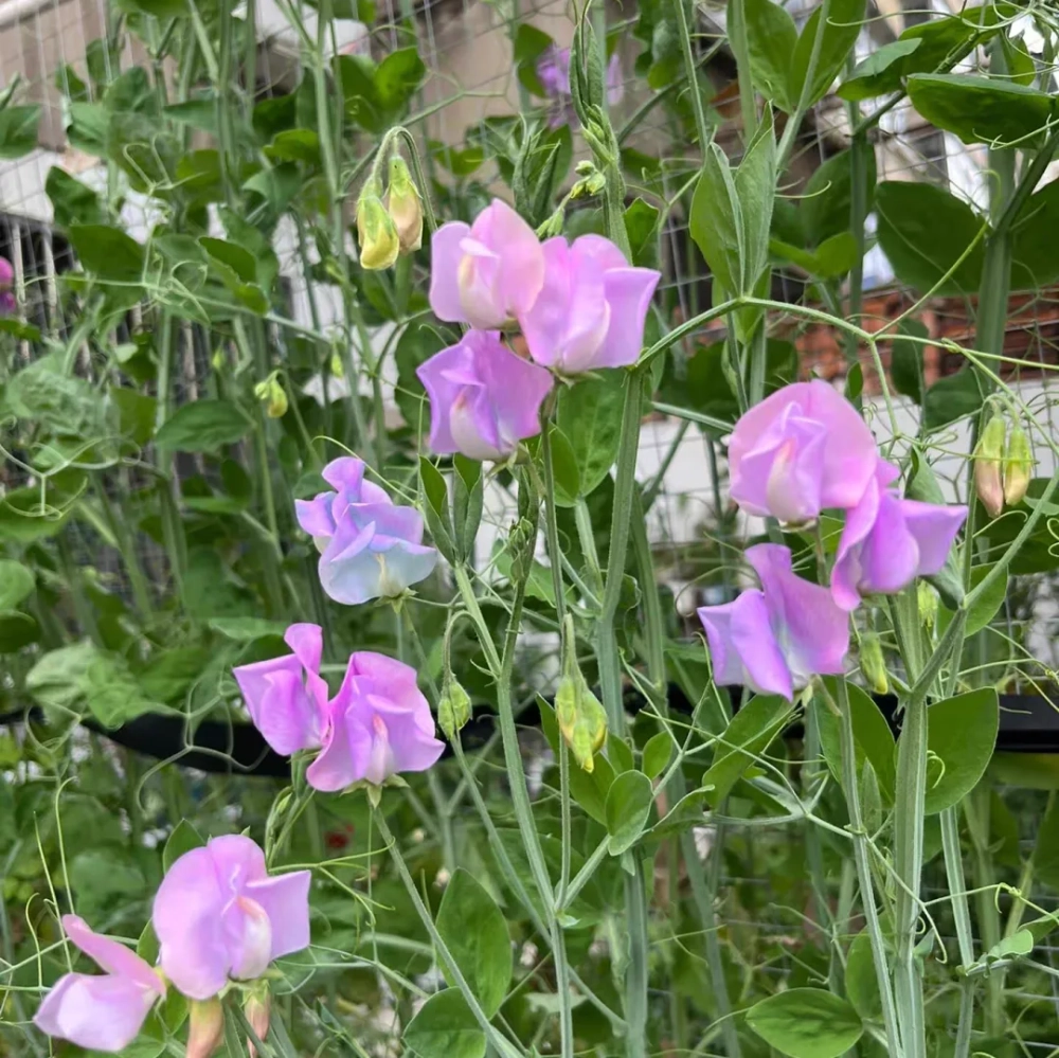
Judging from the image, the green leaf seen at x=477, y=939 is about 4.3 cm long.
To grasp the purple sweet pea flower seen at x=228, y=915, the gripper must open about 4.0 cm.
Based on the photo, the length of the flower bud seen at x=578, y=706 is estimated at 3.8 cm.
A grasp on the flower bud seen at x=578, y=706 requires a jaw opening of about 1.2 cm.
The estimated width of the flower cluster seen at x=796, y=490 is 6.5 cm.
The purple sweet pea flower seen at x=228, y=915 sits 34.5 cm from the camera.
